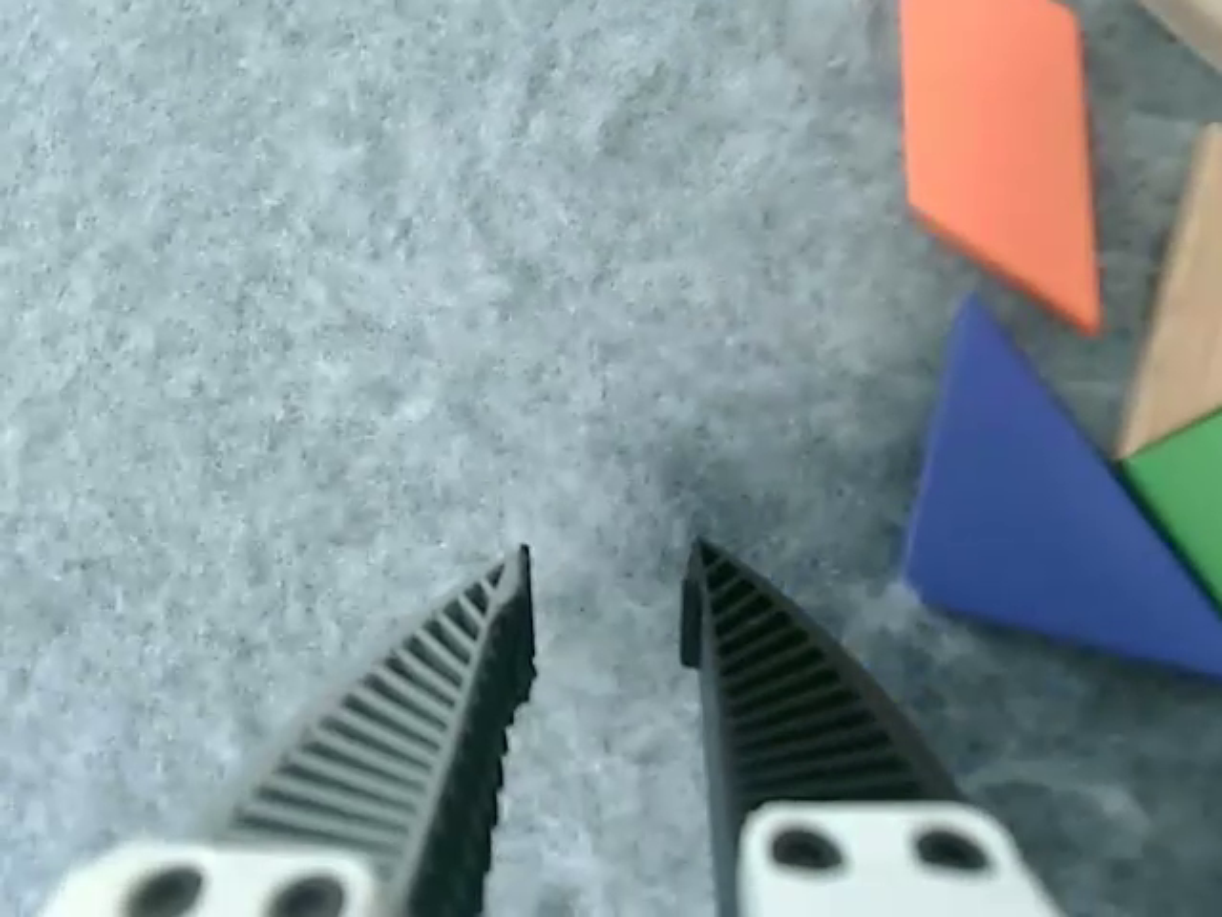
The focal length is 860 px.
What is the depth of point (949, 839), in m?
0.077
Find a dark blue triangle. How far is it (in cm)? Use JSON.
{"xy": [1041, 518], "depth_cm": 12.1}
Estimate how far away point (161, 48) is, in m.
0.208
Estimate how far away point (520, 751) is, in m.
0.153
